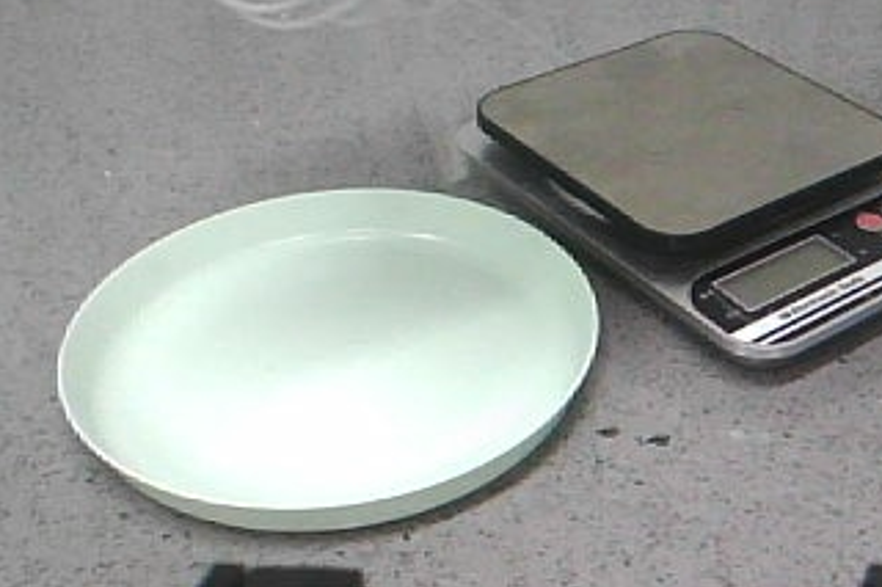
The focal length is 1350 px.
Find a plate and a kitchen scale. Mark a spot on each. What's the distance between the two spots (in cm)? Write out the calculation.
Plate: at (340, 356), depth ≈ 48.0 cm
Kitchen scale: at (762, 208), depth ≈ 50.6 cm
Difference across the image ≈ 16.3 cm
Depth difference = 50.6 - 48.0 = 2.6 cm
Distance = √(difference across the image² + depth difference²) = √(16.3² + 2.6²) = 16.5 cm
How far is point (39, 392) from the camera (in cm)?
47.3
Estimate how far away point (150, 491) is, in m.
0.409
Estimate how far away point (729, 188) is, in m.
0.515
